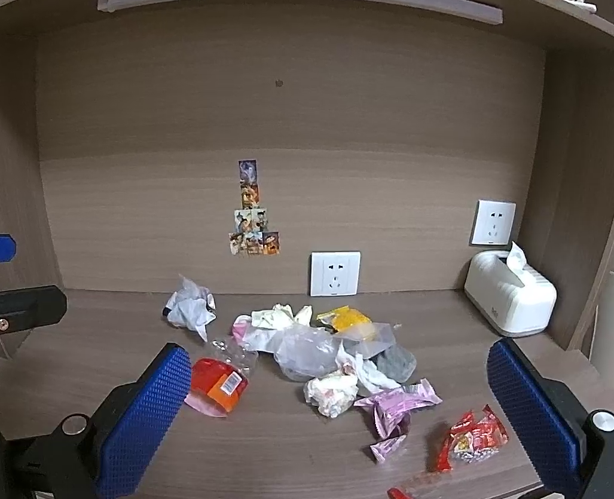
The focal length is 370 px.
Find a small red scrap and give the pixel.
column 399, row 497
What is the depth value of the crumpled white wrapper seen at column 189, row 305?
53.4 cm.
is there a pink wrapper here
Yes.
